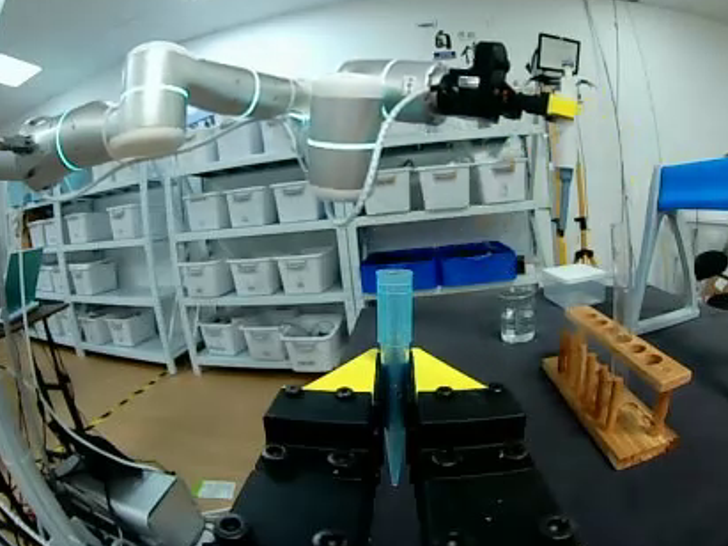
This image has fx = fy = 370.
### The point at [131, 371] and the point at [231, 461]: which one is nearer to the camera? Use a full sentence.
Of the two, the point at [131, 371] and the point at [231, 461], the one nearest the camera is the point at [231, 461].

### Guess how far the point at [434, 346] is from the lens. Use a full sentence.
Measured from the camera, the point at [434, 346] is 0.63 m away.

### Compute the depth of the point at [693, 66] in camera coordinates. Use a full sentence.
From the viewpoint of this photo, the point at [693, 66] is 1.94 m away.

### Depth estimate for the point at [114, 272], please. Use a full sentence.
The range from the camera to the point at [114, 272] is 2.76 m.

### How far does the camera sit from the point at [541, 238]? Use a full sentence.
Seen from the camera, the point at [541, 238] lies at a depth of 2.31 m.

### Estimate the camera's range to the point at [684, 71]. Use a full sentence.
The picture puts the point at [684, 71] at a depth of 1.97 m.

